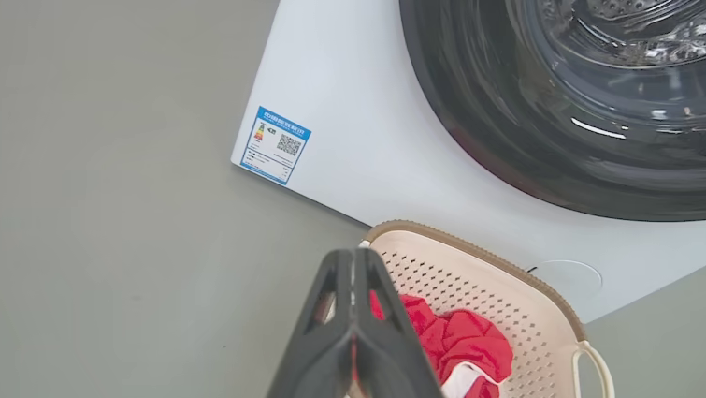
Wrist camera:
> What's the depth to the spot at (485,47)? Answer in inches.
16.5 in
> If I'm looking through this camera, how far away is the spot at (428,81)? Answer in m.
0.438 m
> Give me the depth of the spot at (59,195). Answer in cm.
53.9 cm
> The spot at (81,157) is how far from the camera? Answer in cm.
57.9 cm
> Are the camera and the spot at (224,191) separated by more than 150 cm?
nope
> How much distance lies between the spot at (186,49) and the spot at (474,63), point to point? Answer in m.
0.538 m
